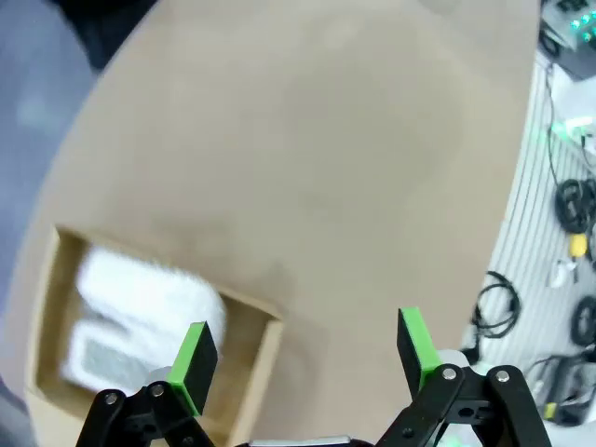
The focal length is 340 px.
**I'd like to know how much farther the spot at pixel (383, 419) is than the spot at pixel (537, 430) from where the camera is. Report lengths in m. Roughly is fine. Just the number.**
0.34

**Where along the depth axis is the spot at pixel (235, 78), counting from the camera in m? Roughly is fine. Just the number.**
0.39

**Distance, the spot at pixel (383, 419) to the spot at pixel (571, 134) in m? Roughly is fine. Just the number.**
0.81

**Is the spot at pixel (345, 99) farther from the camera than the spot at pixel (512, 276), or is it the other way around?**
spot at pixel (512, 276)

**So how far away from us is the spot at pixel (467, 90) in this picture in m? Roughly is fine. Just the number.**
0.45

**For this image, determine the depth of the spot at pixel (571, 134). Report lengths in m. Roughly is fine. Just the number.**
0.65

